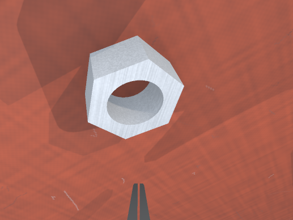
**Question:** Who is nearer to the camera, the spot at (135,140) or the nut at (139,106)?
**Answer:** The nut at (139,106)

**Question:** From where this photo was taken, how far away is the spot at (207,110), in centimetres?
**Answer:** 12.6 centimetres

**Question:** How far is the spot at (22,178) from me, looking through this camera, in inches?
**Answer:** 5.0 inches

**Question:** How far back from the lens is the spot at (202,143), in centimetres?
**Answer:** 14.4 centimetres

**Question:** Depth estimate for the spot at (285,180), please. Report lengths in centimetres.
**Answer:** 21.0 centimetres

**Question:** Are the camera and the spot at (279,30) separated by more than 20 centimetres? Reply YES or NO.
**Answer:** NO

